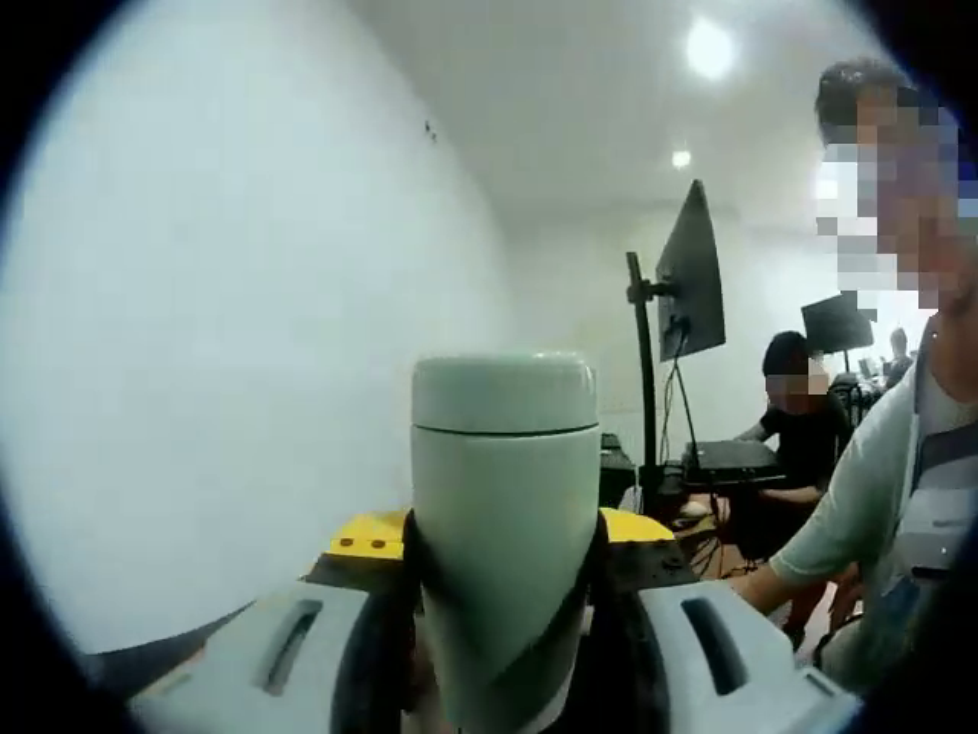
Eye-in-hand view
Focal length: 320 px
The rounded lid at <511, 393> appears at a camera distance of 7.4cm.
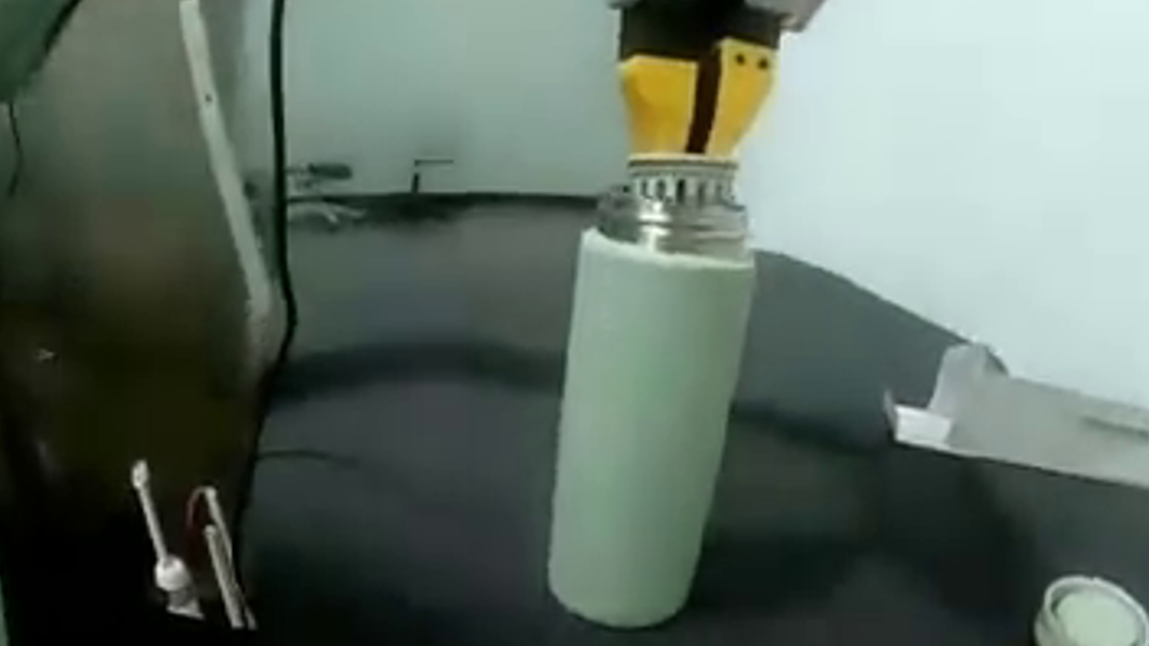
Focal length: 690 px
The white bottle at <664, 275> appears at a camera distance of 21.2cm.
